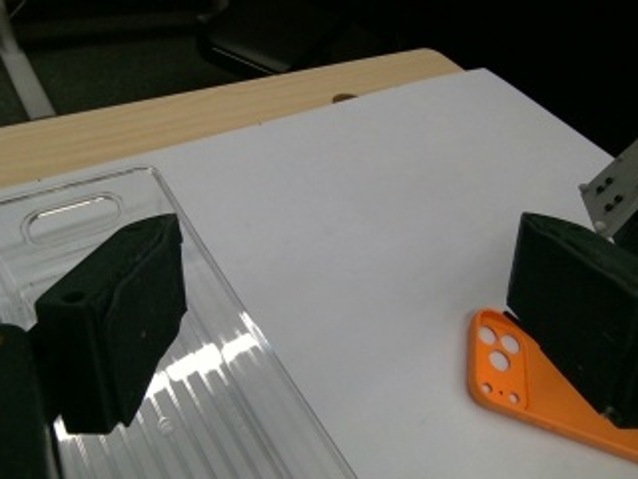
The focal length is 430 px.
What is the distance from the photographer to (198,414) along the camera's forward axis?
0.808ft

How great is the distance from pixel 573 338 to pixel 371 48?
3.723 feet

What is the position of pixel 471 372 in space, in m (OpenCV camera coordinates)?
(0.106, 0.092, 0.298)

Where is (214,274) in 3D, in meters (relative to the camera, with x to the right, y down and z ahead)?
(-0.055, 0.018, 0.227)

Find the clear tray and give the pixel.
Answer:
(228, 398)

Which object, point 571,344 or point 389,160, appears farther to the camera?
point 389,160

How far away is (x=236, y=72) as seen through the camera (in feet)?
3.149

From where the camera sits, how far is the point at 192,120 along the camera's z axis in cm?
44.1

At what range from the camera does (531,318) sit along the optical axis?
9.6 cm

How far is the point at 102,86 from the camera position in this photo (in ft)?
4.561

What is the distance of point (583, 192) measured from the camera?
0.290 metres

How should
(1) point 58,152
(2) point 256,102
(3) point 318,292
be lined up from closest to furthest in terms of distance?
1. (3) point 318,292
2. (1) point 58,152
3. (2) point 256,102

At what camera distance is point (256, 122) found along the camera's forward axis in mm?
463

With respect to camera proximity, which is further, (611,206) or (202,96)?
(202,96)

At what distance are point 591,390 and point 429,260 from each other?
28.8 cm

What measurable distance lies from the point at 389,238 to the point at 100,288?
1.039 feet

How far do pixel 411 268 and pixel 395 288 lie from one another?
0.090ft

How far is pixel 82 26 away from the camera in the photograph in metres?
1.578
